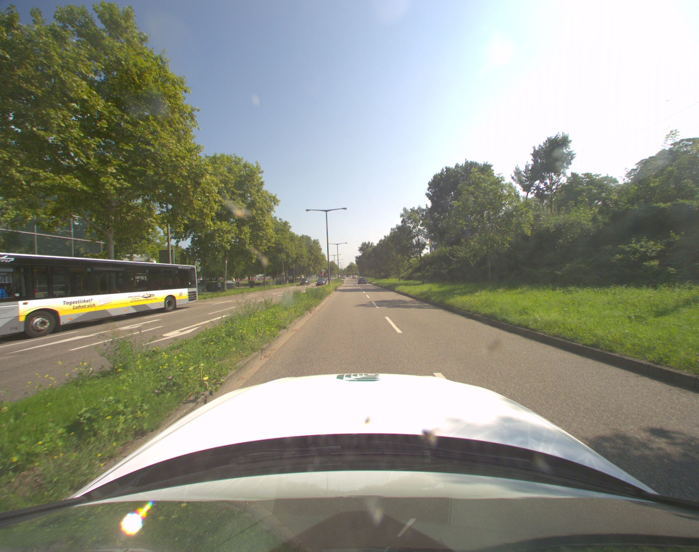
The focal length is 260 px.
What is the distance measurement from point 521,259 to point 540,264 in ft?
6.56

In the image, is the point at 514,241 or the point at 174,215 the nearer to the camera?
the point at 174,215

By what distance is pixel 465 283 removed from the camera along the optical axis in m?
22.6

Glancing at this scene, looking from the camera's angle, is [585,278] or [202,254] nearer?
[585,278]

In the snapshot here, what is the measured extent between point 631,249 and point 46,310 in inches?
868

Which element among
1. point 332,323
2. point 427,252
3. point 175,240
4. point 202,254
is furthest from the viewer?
point 427,252

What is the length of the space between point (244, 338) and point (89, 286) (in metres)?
11.4

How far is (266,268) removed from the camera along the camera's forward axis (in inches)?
1867

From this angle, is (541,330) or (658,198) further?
(658,198)

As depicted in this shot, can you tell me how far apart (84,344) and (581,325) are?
489 inches

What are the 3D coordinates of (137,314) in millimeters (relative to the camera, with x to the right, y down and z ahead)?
(-12063, 2212, 14574)

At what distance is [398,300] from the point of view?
1669 centimetres

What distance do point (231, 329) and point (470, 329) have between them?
20.6 feet

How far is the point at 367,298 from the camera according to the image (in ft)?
62.2

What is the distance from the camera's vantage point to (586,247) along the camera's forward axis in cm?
1408

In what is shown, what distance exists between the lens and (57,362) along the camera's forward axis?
17.4 ft

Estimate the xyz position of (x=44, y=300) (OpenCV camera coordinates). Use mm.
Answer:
(-10186, 857, 8600)

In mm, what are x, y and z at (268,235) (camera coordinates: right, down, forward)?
(-9448, -4160, 28719)

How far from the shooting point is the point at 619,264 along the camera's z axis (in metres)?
10.7

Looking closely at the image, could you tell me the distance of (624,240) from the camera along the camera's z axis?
13.0 metres

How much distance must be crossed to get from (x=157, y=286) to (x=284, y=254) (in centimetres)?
3555

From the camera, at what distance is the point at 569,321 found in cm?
622

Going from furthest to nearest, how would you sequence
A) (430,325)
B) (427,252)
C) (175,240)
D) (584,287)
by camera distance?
(427,252), (175,240), (584,287), (430,325)
